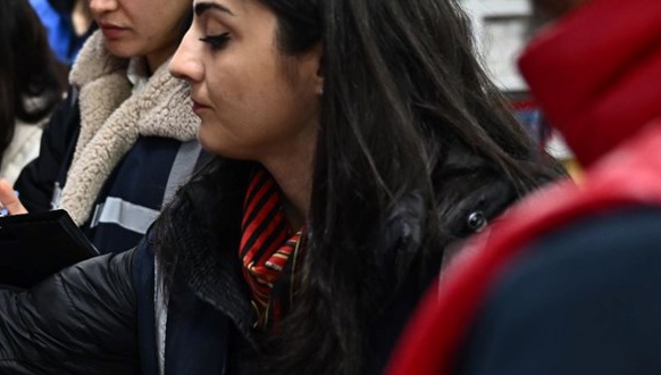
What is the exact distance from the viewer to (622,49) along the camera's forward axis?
0.55 meters

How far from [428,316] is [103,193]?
163 cm

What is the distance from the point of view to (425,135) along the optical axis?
1.42m

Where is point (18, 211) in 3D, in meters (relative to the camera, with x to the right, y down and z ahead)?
(-0.51, 0.04, 1.98)

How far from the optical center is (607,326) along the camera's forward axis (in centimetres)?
46

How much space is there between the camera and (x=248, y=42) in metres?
1.47

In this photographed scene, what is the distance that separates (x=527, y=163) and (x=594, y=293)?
0.98 m

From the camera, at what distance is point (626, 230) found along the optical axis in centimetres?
47

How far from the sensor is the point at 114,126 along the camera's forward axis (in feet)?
6.80

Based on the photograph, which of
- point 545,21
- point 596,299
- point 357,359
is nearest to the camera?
point 596,299

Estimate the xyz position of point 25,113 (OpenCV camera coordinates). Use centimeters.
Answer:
(-72, -17, 285)

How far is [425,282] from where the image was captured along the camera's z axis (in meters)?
1.34

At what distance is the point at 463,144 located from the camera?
56.1 inches

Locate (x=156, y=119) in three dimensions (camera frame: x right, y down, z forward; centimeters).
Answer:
(-28, -11, 199)

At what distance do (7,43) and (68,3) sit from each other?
1936 millimetres

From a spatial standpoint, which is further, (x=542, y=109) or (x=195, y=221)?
(x=195, y=221)

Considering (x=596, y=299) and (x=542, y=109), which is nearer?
(x=596, y=299)

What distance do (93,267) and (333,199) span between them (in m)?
0.44

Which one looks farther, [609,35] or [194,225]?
[194,225]

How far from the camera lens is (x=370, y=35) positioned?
1.41 metres

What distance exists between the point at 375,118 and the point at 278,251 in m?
0.20

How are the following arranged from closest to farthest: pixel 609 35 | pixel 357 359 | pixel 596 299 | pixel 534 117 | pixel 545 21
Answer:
pixel 596 299, pixel 609 35, pixel 545 21, pixel 357 359, pixel 534 117

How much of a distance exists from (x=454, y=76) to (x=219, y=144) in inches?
11.4
